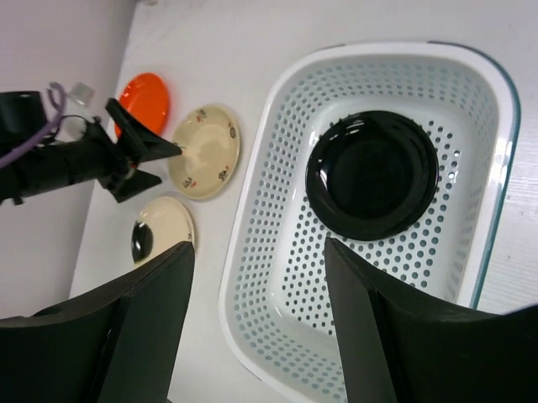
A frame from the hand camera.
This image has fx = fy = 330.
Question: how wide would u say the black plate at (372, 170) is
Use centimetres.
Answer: 14.5cm

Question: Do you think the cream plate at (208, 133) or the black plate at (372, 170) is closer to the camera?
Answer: The black plate is nearer.

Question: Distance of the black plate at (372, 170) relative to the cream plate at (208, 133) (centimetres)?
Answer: Roughly 28.4cm.

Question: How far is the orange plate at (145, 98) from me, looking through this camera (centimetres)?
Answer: It's about 63.4cm away.

